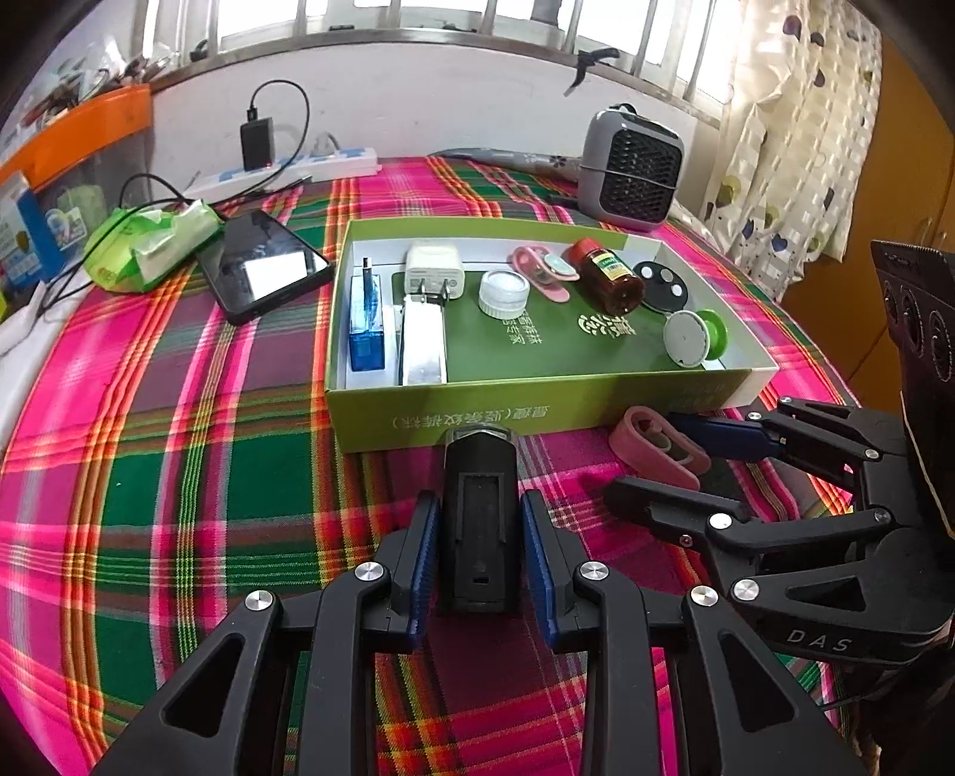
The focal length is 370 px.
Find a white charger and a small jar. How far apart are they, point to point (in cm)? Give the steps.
White charger: at (435, 271), depth: about 18.8 cm
Small jar: at (504, 292), depth: about 19.0 cm
Offset across the image: about 3.9 cm
Depth offset = 19.0 - 18.8 = 0.2 cm
Distance = sqrt(offset across the image^2 + depth offset^2) = sqrt(3.9^2 + 0.2^2) = 3.9 cm
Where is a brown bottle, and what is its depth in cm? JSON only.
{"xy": [606, 274], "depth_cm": 20.6}
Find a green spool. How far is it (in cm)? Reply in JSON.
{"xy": [695, 337], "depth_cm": 18.2}
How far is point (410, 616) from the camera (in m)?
0.069
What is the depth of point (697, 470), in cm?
14.2
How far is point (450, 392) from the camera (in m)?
0.120
